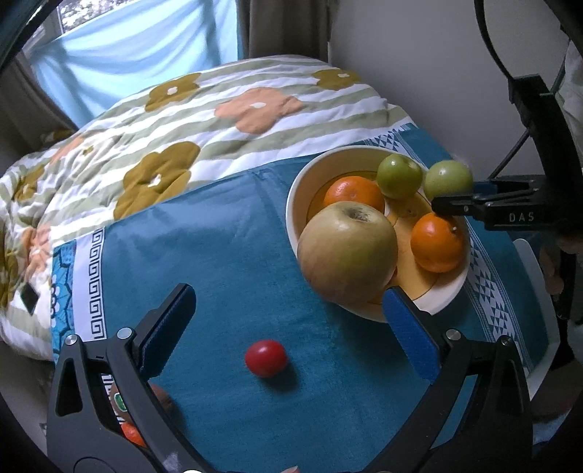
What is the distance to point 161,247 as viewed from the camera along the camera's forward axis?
21.7 centimetres

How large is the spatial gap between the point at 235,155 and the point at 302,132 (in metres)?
0.203

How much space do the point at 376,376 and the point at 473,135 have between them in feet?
2.772

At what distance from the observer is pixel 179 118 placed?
2.133ft

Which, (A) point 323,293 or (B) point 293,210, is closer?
(A) point 323,293

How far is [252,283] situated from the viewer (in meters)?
0.199

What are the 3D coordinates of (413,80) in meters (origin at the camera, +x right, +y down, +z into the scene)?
(0.517, -0.598, 0.699)

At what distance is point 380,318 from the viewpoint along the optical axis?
0.149m

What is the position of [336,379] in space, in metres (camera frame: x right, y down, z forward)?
(0.039, 0.133, 0.153)

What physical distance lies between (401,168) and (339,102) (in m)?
0.600

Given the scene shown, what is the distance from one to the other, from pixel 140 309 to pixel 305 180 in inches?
8.62

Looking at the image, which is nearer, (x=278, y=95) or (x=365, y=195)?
(x=365, y=195)

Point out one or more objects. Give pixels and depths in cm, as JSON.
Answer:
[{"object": "small red tomato", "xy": [266, 358], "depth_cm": 14.4}, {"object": "held apple", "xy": [448, 180], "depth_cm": 16.5}, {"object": "teal cloth", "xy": [219, 255], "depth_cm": 21.4}]

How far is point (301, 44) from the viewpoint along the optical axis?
103.9 cm

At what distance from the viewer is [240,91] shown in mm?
731

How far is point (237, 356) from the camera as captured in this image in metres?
0.164

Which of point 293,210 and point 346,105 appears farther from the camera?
point 346,105

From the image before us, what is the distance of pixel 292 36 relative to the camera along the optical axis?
3.221 ft
